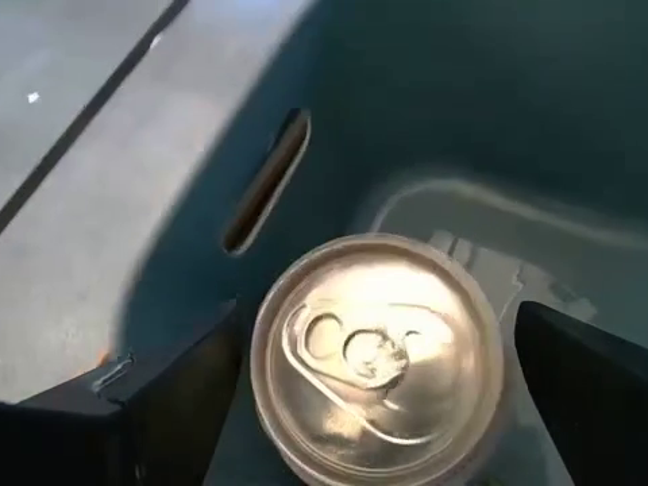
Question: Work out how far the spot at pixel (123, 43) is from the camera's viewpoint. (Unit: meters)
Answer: 0.323m

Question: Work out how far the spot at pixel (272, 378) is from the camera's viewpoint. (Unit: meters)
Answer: 0.089m

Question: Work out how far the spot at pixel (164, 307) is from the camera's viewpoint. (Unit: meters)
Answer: 0.135m

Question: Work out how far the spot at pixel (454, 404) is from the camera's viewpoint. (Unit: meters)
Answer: 0.083m

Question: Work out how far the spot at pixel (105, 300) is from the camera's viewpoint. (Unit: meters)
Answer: 0.248m

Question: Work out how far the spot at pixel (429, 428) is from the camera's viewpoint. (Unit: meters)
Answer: 0.082m

